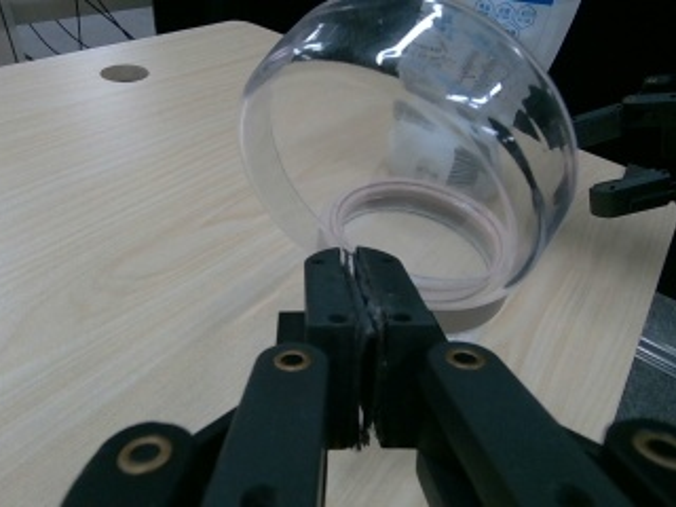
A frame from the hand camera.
**What's farther from the viewpoint: the spot at pixel (647, 339) or the spot at pixel (140, 28)?**
The spot at pixel (140, 28)

**What's farther from the viewpoint: the spot at pixel (15, 467) or the spot at pixel (106, 193)?**
The spot at pixel (106, 193)

**What's farther from the viewpoint: the spot at pixel (186, 161) or the spot at pixel (328, 320)?**
The spot at pixel (186, 161)

**Let me check the distance from the spot at pixel (647, 339) to the spot at pixel (106, 193).**
1175 millimeters

**Quick one: depth of the spot at pixel (349, 381)?**
81 millimeters

